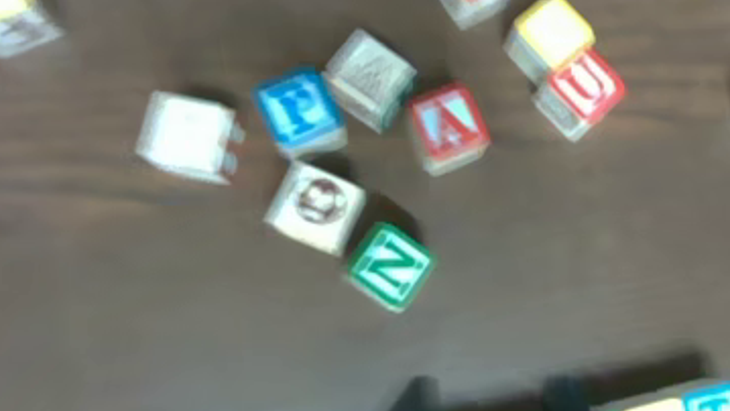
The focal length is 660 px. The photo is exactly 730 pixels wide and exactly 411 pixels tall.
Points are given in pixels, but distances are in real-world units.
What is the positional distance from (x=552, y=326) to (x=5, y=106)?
11.11 inches

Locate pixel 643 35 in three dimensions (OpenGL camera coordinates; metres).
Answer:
(0.156, 0.096, -0.348)

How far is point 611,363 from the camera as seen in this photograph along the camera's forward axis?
1.035 ft

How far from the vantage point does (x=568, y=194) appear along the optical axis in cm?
33.2

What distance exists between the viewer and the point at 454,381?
12.42 inches

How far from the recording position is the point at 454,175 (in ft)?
1.097

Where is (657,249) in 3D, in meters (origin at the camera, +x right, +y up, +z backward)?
(0.153, -0.023, -0.326)

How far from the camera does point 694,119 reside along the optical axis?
1.111 ft

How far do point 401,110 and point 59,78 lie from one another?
0.165 metres

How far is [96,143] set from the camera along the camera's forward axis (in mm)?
339

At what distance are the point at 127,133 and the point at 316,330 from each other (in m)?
0.131

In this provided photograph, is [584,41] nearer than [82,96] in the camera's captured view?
Yes

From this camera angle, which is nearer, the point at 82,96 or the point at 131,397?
the point at 131,397

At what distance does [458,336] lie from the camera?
0.319m

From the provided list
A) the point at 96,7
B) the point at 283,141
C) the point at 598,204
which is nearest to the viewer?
the point at 283,141

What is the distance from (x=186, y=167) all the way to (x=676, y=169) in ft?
0.804

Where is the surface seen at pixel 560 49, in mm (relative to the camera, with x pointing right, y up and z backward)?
(96, 77, -314)

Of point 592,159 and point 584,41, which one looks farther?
point 592,159

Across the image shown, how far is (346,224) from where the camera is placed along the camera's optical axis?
0.989 ft

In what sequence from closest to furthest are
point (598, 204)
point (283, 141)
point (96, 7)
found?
point (283, 141) → point (598, 204) → point (96, 7)

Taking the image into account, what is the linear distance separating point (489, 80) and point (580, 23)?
0.184 ft

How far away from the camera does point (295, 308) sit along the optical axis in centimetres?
32.3

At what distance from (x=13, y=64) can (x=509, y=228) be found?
0.830 feet
